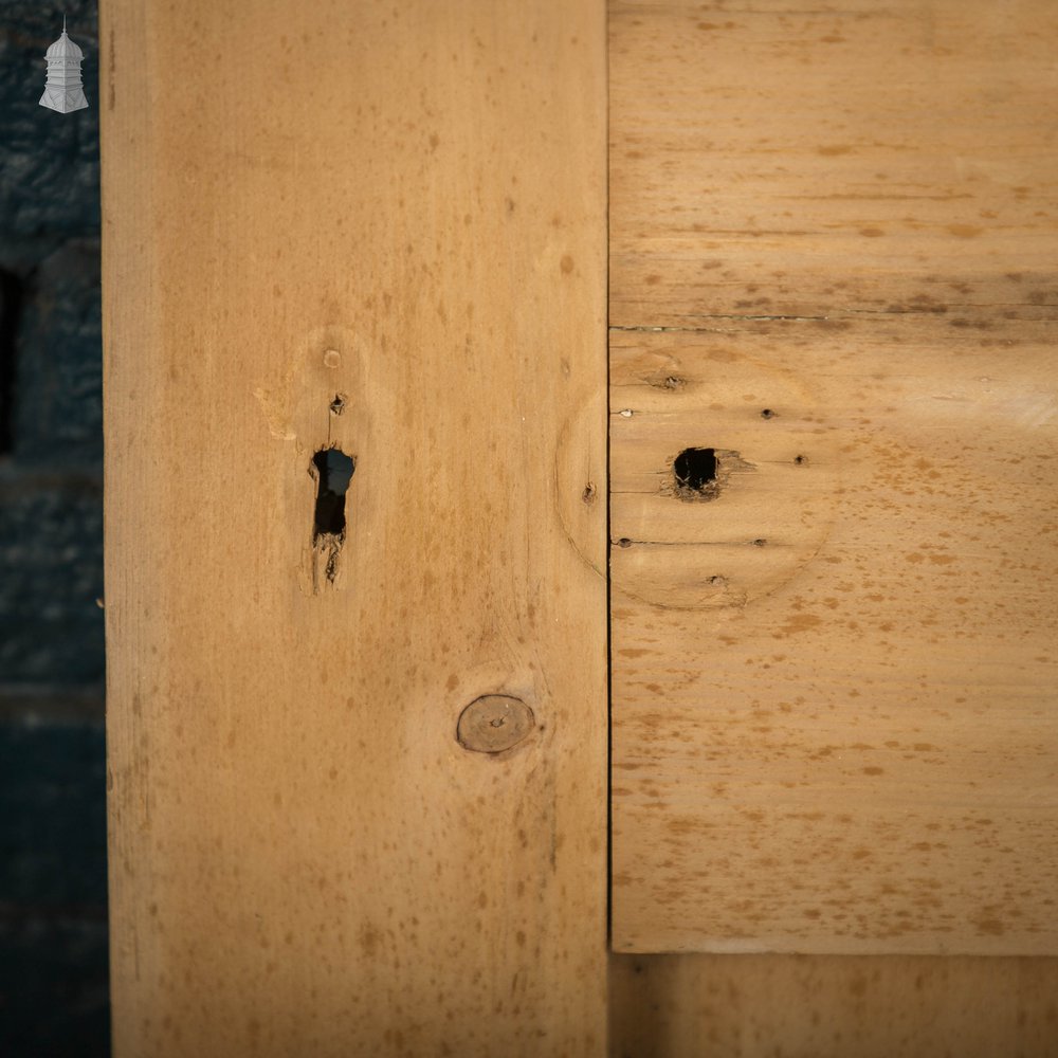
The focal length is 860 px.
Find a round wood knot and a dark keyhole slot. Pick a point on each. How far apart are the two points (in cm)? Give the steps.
Round wood knot: at (494, 724), depth ≈ 21.5 cm
Dark keyhole slot: at (331, 490), depth ≈ 21.8 cm
Offset in the image plane ≈ 7.2 cm
Depth offset = 21.8 - 21.5 = 0.3 cm
Straight-line distance = √(offset in the image plane² + depth offset²) = √(7.2² + 0.3²) = 7.2 cm
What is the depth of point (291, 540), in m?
0.214
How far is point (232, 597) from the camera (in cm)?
21.4
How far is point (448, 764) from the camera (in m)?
0.215
